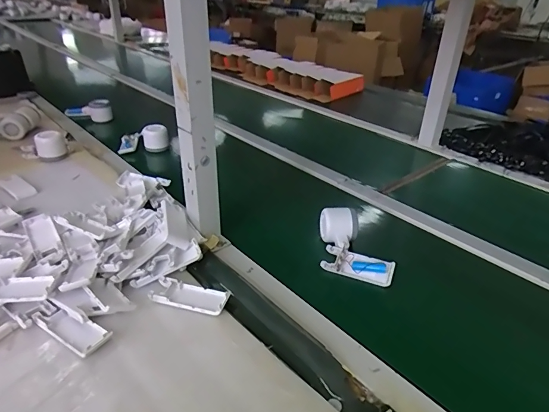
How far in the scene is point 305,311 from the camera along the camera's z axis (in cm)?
54.8

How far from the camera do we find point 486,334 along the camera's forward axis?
2.446 ft

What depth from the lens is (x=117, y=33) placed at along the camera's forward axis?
2.315 meters

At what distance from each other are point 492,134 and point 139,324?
3.352 feet

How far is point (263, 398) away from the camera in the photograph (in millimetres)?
415

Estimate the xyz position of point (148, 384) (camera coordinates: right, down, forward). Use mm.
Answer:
(-136, 193, 427)

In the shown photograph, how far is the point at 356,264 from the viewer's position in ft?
1.948

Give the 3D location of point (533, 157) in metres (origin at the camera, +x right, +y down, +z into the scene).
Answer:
(0.634, -0.119, 0.968)

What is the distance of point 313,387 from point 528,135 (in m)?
0.964

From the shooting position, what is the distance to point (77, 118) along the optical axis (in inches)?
44.52

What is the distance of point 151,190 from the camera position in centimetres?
74.9

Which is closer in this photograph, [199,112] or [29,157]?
[199,112]

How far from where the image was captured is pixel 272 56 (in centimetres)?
182.3

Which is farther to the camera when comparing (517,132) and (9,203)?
(517,132)

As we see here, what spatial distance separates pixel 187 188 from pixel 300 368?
31.2 centimetres

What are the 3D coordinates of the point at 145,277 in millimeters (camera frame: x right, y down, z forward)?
(-179, 99, 550)

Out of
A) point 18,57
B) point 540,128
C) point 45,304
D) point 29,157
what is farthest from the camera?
point 18,57

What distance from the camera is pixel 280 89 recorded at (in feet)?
5.003

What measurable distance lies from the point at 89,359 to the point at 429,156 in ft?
3.012

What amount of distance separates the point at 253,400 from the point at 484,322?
53.5 centimetres

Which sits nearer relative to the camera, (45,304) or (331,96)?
(45,304)

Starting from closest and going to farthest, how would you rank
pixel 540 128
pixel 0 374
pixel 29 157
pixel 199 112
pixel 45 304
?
pixel 0 374, pixel 45 304, pixel 199 112, pixel 29 157, pixel 540 128

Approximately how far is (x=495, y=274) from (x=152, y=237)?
2.019ft
